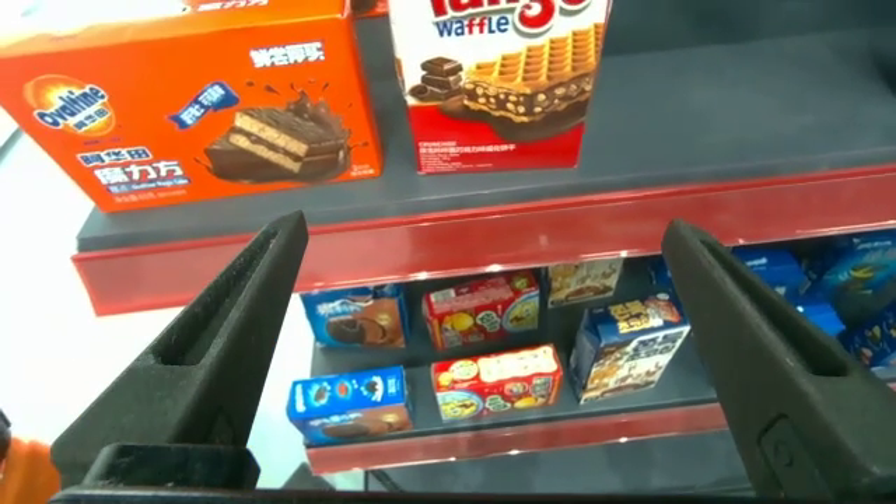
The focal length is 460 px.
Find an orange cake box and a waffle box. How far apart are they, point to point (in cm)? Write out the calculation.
Orange cake box: at (191, 100), depth: about 22.3 cm
Waffle box: at (496, 56), depth: about 21.5 cm
Offset across the image: about 14.9 cm
Depth offset = 22.3 - 21.5 = 0.8 cm
Total distance = sqrt(offset across the image^2 + depth offset^2) = sqrt(14.9^2 + 0.8^2) = 14.9 cm
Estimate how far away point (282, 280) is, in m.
0.111
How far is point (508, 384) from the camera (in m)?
0.515
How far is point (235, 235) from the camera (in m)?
0.260
